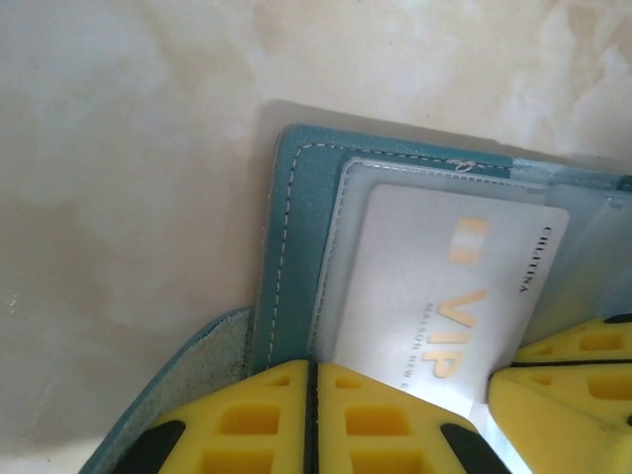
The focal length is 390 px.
true distance the surface at (27, 240) to the surface at (28, 59):
1.2in
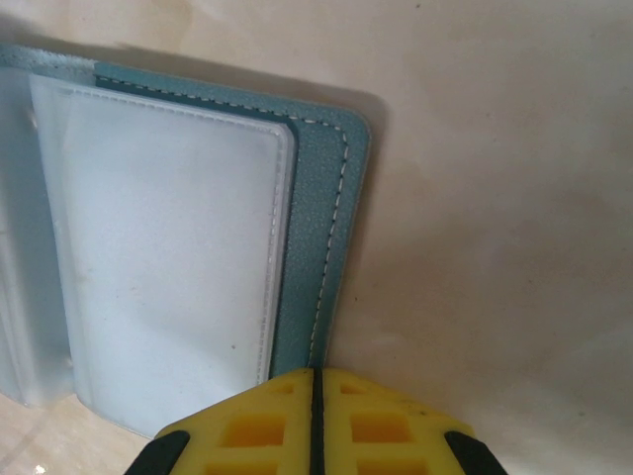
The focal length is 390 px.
true distance the surface at (111, 445) to the surface at (443, 333):
5.0in
